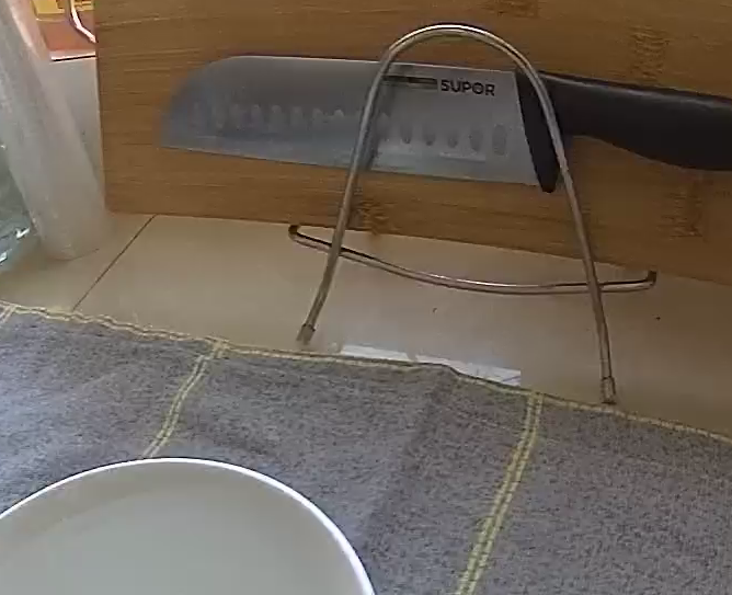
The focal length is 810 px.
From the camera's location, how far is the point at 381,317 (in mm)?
397

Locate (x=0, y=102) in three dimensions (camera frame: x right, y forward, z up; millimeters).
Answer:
(-200, 422, 118)

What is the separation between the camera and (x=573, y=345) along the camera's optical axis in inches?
14.40

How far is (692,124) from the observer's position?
28.2 cm

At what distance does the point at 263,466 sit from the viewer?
0.33 metres

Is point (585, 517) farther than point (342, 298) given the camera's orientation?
No

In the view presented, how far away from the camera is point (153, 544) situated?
15.8 cm

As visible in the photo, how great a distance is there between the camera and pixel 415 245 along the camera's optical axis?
17.33 inches

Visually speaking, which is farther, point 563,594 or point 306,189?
point 306,189

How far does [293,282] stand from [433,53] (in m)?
0.16

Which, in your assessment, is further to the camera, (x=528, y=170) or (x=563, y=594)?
(x=528, y=170)

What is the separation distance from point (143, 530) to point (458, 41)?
0.23m

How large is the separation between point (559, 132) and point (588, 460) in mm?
126

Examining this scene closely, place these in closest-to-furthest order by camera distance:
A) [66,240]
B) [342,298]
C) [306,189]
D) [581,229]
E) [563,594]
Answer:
[563,594] → [581,229] → [306,189] → [342,298] → [66,240]

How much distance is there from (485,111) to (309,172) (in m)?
0.09

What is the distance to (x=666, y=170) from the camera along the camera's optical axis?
30.6 centimetres

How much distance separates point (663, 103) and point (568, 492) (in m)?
0.15

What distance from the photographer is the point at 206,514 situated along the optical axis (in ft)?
0.51

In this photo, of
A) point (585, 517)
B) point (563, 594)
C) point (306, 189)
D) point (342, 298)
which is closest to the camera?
point (563, 594)

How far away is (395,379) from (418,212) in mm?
74

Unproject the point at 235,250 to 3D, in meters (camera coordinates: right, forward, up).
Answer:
(-0.074, 0.462, 0.027)

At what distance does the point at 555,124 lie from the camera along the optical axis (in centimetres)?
29.9

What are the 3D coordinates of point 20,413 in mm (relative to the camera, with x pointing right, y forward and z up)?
(-165, 364, -54)
